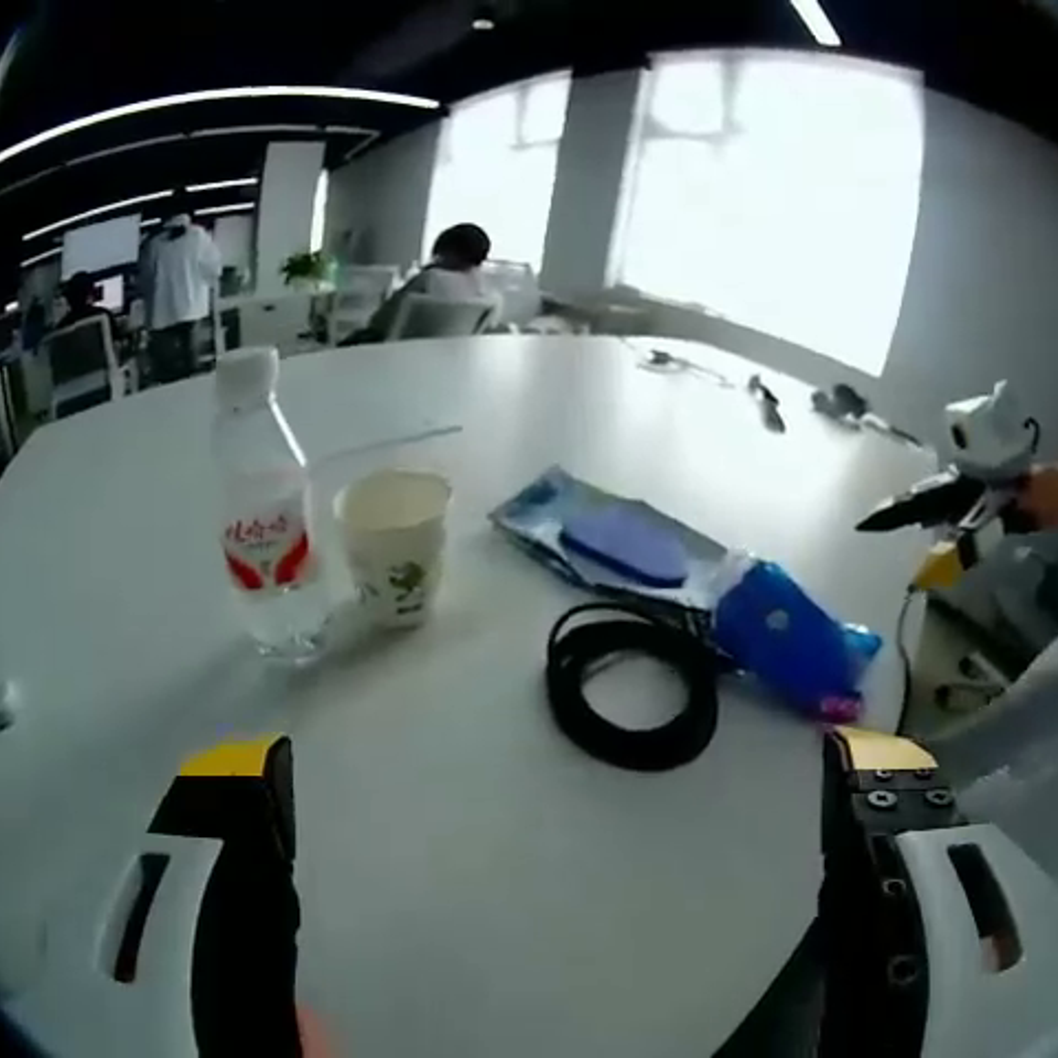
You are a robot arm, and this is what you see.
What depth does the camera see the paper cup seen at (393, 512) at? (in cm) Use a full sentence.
Looking through the camera, the paper cup seen at (393, 512) is about 28.8 cm away.

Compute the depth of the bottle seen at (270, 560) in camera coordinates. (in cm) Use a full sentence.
Measured from the camera, the bottle seen at (270, 560) is 20.1 cm away.

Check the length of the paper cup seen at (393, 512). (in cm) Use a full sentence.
Tip to tip, the paper cup seen at (393, 512) measures about 10.1 cm.

